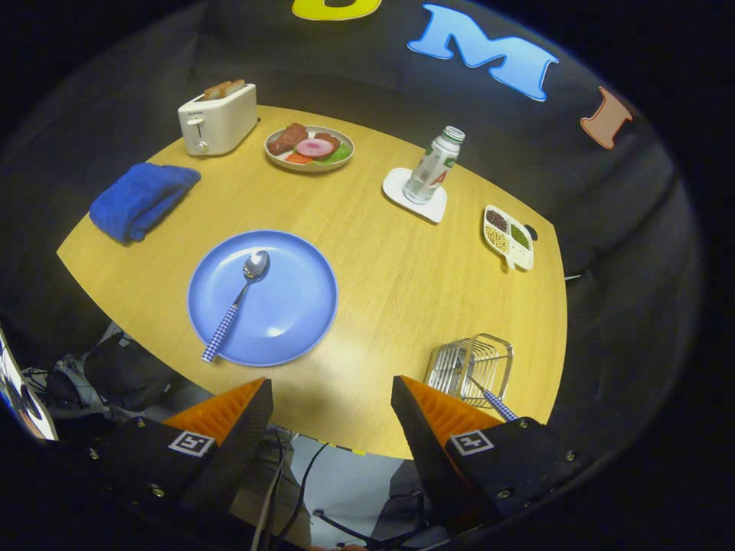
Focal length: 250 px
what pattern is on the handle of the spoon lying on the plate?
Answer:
checkered
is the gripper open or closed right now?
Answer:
the gripper is open.
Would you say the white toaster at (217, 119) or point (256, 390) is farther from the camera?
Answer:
the white toaster at (217, 119)
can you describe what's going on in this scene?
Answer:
a gripper with orange and black fingers is over a light wooden table set with food and kitchen things. there's a blue plate with a spoon on it, a white toaster, a blue cloth, a plate of food, a bottle on a white stand, a divided dish and a wire basket. dark material surrounds the table, with some colorful letters on it at the back.
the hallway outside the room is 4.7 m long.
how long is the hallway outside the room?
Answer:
4.7 m long
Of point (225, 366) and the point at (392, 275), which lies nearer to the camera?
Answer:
point (225, 366)
